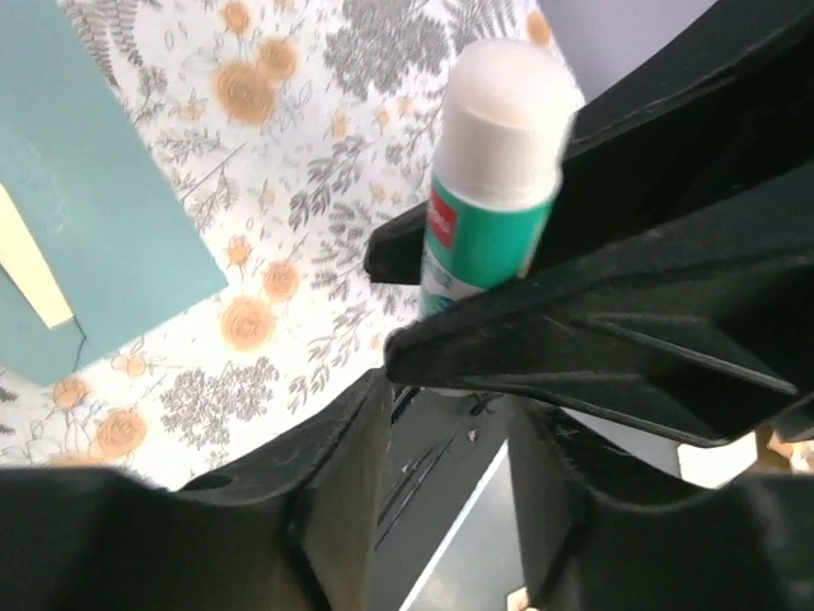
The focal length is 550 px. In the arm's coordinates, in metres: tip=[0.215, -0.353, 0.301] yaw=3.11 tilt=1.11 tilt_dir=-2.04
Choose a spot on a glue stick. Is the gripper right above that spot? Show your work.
Glue stick: pixel (511, 96)
Going straight down, the gripper lands at: (444, 380)
Offset right in the image ≈ -0.047 m, ignoring height (the point only appears right of the landing spot because of the viewpoint)
Offset up in the image ≈ 0.040 m
Image right, in the arm's axes = (cos(yaw), sin(yaw)) = (cos(3.11), sin(3.11)) = (-1.000, 0.032)
Image up, in the arm's axes = (-sin(yaw), cos(yaw)) = (-0.032, -1.000)
Move = offset right × image right + offset up × image up = -0.047 × (-1.000, 0.032) + 0.040 × (-0.032, -1.000) = (0.046, -0.042) m
Target = tip + move = (0.215, -0.353) + (0.046, -0.042) = (0.261, -0.395) m
Length of the move = √(0.046² + (-0.042)²) = 0.062 m
Lined up (within 0.02 m)? 0.062 ≥ 0.02, so no
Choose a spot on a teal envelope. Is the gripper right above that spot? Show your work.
Teal envelope: pixel (6, 77)
Going straight down, the gripper lands at: (444, 380)
Offset right in the image ≈ -0.097 m
Offset up in the image ≈ 0.167 m
Image right, in the arm's axes = (cos(yaw), sin(yaw)) = (cos(3.11), sin(3.11)) = (-1.000, 0.032)
Image up, in the arm's axes = (-sin(yaw), cos(yaw)) = (-0.032, -1.000)
Move = offset right × image right + offset up × image up = -0.097 × (-1.000, 0.032) + 0.167 × (-0.032, -1.000) = (0.092, -0.170) m
Target = tip + move = (0.215, -0.353) + (0.092, -0.170) = (0.307, -0.523) m
Length of the move = √(0.092² + (-0.170)²) = 0.193 m
Lined up (within 0.02 m)? 0.193 ≥ 0.02, so no
